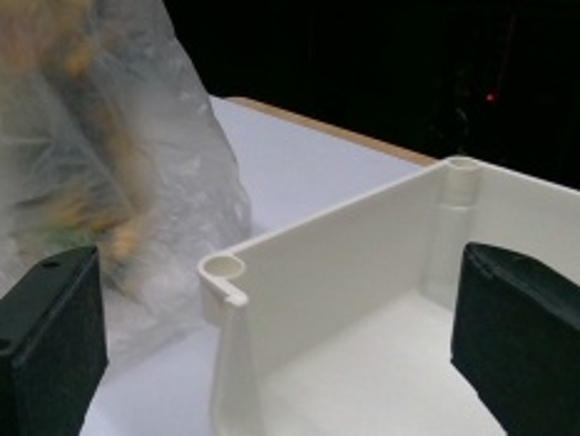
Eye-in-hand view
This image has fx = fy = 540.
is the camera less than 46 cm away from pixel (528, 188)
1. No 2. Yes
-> 2
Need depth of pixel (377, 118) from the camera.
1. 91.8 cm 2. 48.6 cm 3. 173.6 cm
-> 3
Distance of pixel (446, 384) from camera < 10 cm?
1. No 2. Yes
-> 1
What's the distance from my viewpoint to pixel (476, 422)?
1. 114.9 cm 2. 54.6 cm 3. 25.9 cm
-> 3
